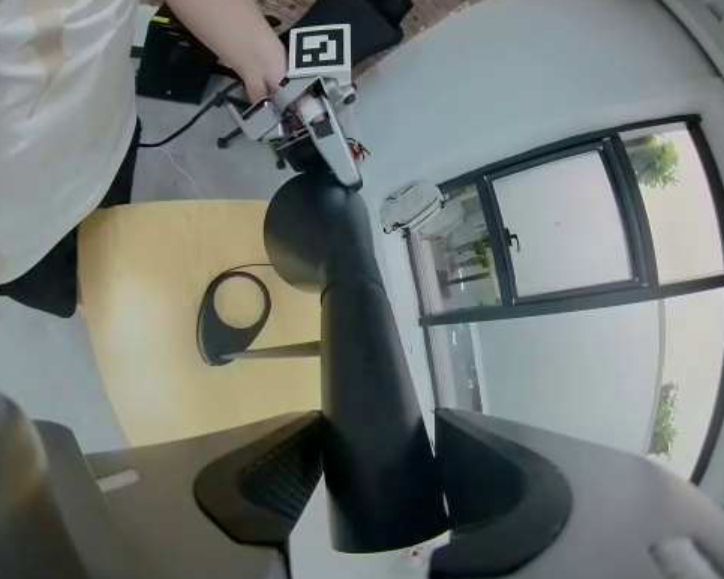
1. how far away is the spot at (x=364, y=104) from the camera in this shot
1549 mm
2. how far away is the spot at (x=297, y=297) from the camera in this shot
594 mm
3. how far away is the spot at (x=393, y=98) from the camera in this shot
1370 mm
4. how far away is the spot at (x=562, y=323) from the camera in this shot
1052 mm
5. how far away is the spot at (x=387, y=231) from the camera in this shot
1548 mm
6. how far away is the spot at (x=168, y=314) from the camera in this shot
378 mm
